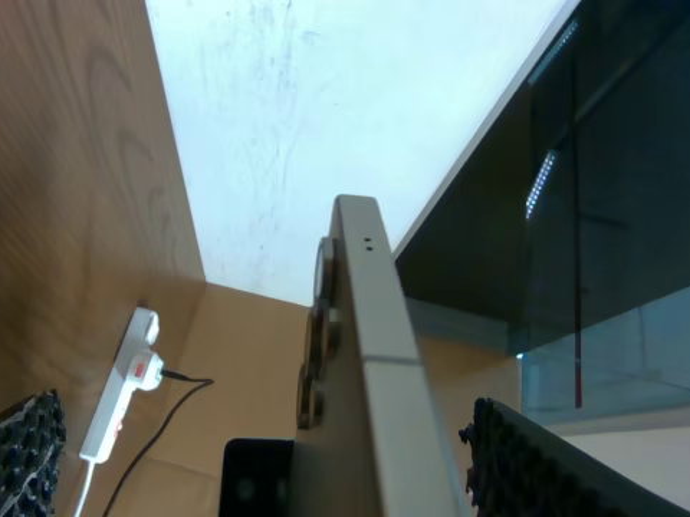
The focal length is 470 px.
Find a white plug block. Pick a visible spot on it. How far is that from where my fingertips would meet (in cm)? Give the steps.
Where the fingertips would meet: pixel (273, 424), depth ~ 9.5 cm
White plug block: pixel (135, 374), depth ~ 62.1 cm
Ahead = object depth - fingertip depth = 62.1 - 9.5 = 52.6 cm
Right of the fingertips ~ -18.9 cm
Down from the fingertips ~ 11.9 cm
Straight-line distance = sqrt(ahead**2 + right**2 + down**2) = sqrt(52.6**2 + (-18.9)**2 + 11.9**2) = 57.1 cm
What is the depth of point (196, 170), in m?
0.722
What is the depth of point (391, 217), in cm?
70.2
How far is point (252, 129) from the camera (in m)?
0.601
